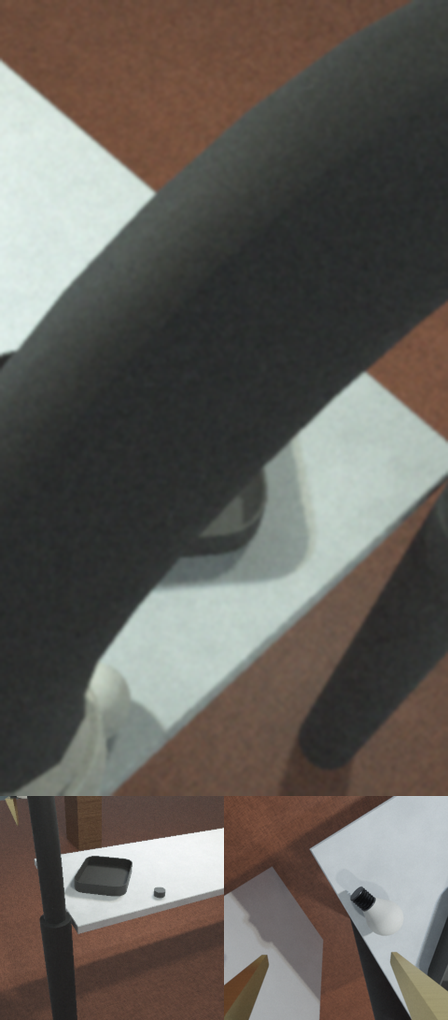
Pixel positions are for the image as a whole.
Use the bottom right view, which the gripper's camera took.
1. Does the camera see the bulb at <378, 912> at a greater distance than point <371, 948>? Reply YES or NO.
NO
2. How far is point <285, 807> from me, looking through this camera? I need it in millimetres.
Roughly 906 millimetres
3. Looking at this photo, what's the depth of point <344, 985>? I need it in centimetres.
Roughly 133.4 centimetres
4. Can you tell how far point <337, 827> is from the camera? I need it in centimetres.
Roughly 94.8 centimetres
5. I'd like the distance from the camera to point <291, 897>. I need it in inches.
Roughly 41.1 inches
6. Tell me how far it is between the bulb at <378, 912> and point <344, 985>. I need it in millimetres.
Roughly 1204 millimetres
